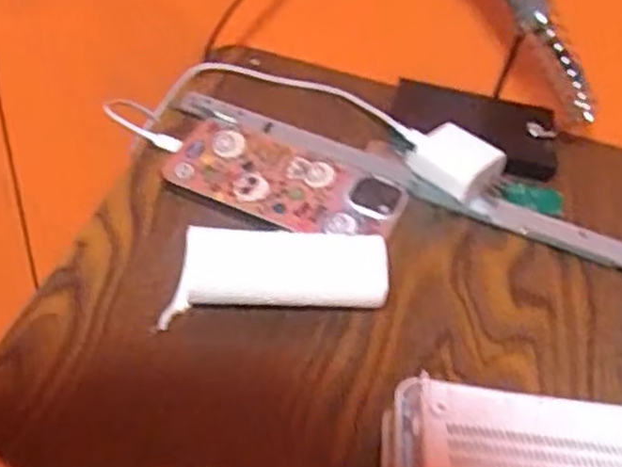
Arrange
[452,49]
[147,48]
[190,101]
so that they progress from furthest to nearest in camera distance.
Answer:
[147,48] → [452,49] → [190,101]

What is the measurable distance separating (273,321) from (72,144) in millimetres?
580

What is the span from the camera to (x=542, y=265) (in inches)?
17.34

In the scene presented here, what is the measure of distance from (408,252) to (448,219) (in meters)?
0.05

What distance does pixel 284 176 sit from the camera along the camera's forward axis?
0.45 meters

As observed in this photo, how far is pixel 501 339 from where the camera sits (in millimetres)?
400

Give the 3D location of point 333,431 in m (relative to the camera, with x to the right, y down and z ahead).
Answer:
(0.011, 0.096, 0.349)

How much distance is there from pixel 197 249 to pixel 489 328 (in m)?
0.17

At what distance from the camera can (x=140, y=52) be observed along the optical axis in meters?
0.72

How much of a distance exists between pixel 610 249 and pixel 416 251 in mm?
119

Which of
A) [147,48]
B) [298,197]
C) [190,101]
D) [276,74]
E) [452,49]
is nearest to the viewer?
[298,197]

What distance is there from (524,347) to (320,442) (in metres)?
0.13

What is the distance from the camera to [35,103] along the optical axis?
819 millimetres

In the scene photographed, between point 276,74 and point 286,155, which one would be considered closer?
point 286,155

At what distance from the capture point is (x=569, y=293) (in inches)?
16.81

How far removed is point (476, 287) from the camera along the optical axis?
42.2 centimetres

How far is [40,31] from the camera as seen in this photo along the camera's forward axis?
704 mm

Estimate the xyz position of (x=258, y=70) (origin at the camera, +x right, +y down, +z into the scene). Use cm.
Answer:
(-3.9, -12.1, 54.2)

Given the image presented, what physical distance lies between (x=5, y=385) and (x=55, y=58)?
0.50 m

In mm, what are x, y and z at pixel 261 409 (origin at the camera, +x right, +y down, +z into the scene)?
(-24, 86, 351)

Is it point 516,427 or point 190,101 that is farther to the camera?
point 190,101

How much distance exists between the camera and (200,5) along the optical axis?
0.64 meters

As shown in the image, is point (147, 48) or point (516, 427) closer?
point (516, 427)
